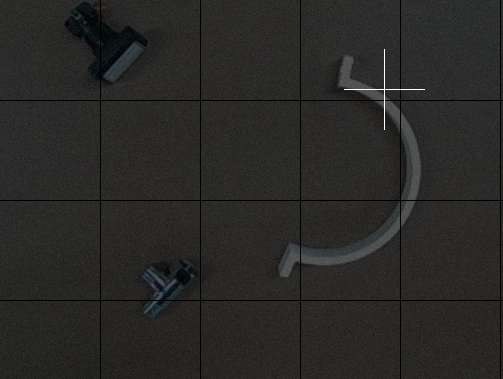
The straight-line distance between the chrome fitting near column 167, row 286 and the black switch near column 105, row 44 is 8.3 inches.
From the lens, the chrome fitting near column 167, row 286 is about 22.1 inches away.
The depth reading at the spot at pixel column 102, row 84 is 22.0 inches.
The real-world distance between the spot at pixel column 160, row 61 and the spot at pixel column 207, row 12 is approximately 2.2 inches.
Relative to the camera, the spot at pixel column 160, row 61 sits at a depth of 21.8 inches.
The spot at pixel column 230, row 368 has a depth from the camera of 23.2 inches.
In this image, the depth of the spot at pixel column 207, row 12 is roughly 21.5 inches.
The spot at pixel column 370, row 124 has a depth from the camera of 21.9 inches.
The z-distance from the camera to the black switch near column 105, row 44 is 20.9 inches.
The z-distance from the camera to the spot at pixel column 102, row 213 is 22.6 inches.
